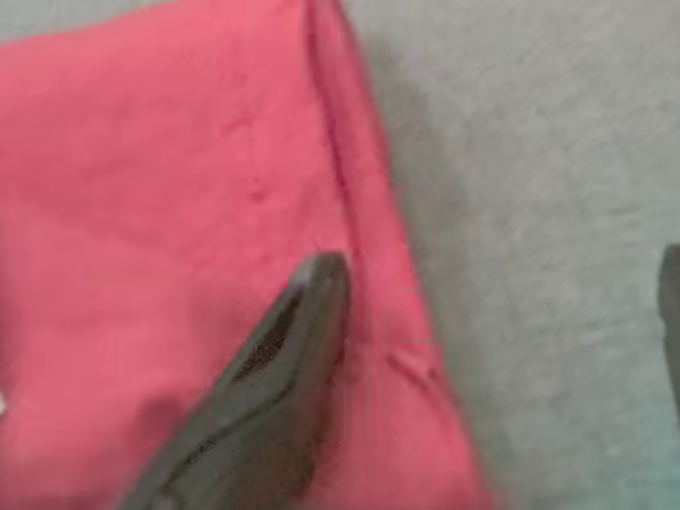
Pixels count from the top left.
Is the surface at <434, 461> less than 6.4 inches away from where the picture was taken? yep
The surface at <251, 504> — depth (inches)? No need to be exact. roughly 3 inches
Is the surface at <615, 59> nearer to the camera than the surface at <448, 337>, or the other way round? the surface at <448, 337>
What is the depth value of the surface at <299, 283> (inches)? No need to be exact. roughly 4 inches
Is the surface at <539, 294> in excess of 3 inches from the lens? yep
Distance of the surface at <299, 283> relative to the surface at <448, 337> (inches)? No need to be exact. roughly 1 inch
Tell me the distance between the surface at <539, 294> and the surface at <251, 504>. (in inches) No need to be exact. roughly 2 inches
